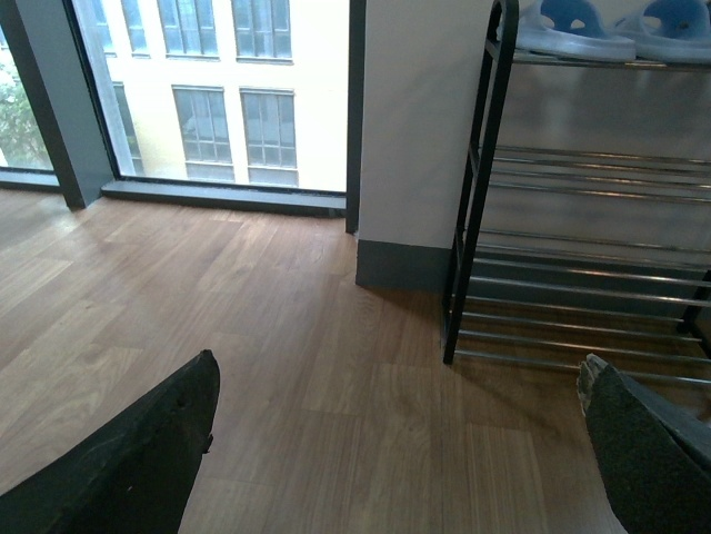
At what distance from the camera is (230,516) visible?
573mm

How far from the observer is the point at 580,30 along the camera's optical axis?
56.7 centimetres

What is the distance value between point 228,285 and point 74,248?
474 mm

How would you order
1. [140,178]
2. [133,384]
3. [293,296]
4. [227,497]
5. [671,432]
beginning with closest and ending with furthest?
[671,432], [227,497], [133,384], [293,296], [140,178]

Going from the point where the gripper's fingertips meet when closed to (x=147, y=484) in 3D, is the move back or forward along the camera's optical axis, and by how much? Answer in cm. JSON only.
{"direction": "back", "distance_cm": 3.0}

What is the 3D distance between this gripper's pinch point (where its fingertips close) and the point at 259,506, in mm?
578

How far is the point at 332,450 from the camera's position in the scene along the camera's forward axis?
0.653m

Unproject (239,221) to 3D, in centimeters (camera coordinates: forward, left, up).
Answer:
(128.2, 33.4, 14.8)

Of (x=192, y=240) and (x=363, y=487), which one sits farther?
(x=192, y=240)

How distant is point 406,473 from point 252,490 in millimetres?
214

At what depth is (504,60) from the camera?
20.66 inches

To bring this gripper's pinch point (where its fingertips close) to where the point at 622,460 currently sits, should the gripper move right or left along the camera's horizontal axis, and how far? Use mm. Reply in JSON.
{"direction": "right", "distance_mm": 41}

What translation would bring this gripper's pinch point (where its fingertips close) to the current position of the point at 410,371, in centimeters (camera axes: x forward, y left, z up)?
(68.1, -8.9, -15.1)

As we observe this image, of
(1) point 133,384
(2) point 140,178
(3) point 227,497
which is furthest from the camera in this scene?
(2) point 140,178

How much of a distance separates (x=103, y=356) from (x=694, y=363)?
3.525 feet

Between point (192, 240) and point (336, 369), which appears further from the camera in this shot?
point (192, 240)

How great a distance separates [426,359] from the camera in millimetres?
809

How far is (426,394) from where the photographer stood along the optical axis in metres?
0.739

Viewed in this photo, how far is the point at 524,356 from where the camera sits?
803mm

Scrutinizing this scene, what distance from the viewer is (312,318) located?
90.7cm

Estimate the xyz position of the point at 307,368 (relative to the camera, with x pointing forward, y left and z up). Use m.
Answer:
(0.787, 0.085, -0.169)

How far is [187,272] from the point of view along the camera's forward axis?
1.053 meters

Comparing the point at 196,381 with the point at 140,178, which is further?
the point at 140,178

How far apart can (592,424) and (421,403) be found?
0.661 metres

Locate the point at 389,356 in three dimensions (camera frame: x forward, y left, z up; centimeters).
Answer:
(81.5, -6.3, -15.3)

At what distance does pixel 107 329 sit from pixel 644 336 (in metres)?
1.039

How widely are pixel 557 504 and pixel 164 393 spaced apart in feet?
2.168
